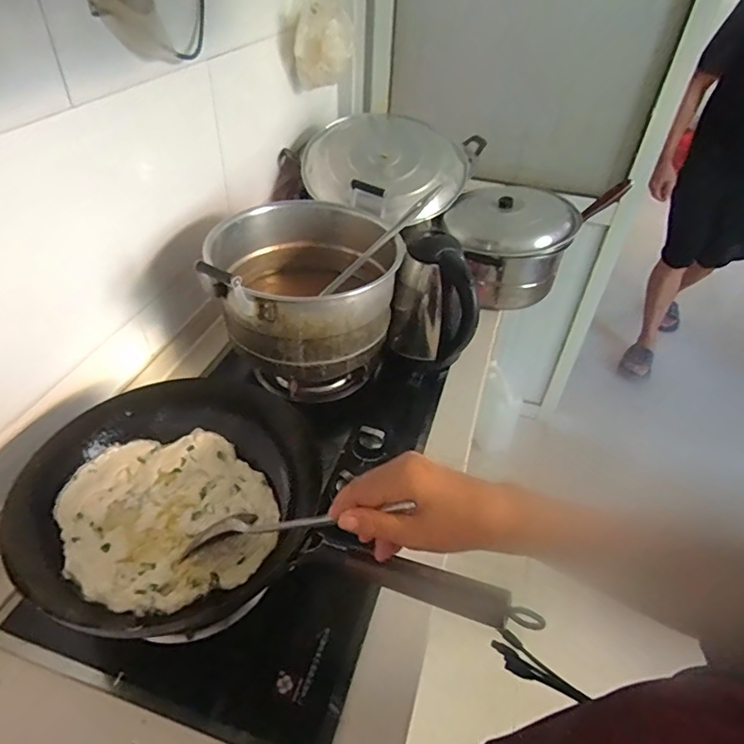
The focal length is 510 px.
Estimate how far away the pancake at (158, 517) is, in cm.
59.8
